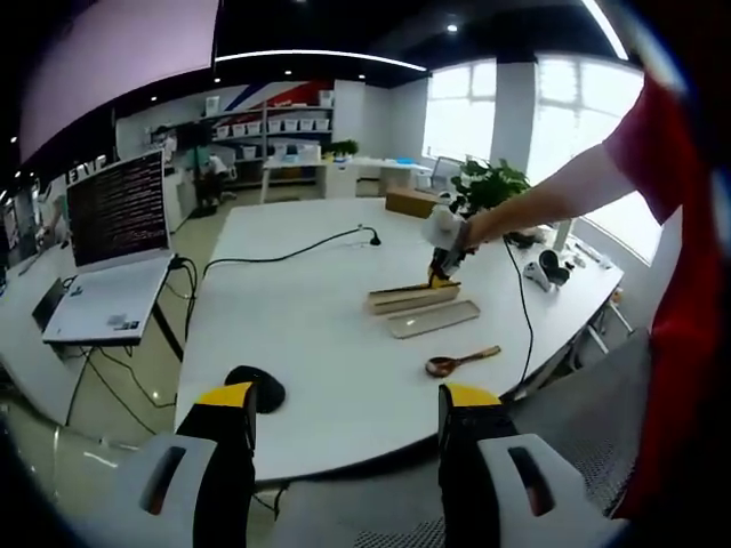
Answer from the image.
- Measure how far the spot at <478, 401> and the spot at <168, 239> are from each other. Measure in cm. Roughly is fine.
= 59
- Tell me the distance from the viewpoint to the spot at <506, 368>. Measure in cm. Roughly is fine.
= 38
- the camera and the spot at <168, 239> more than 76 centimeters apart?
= No
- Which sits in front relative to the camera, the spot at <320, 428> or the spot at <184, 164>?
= spot at <320, 428>
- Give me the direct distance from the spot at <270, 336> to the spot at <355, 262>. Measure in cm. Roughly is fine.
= 35
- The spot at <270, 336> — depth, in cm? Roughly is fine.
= 43
